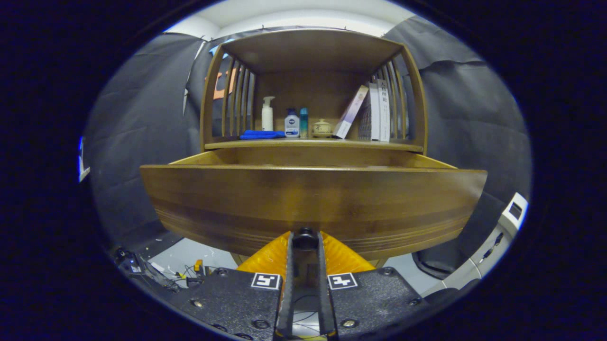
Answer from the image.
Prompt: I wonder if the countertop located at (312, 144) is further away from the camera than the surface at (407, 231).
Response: Yes

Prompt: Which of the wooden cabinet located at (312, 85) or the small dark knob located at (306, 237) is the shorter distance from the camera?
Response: The small dark knob

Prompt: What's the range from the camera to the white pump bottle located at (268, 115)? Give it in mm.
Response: 551 mm

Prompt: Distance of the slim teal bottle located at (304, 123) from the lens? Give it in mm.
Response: 599 mm

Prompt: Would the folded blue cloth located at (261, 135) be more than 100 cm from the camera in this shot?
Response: No

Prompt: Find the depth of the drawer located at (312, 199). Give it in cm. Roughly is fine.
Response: 14 cm

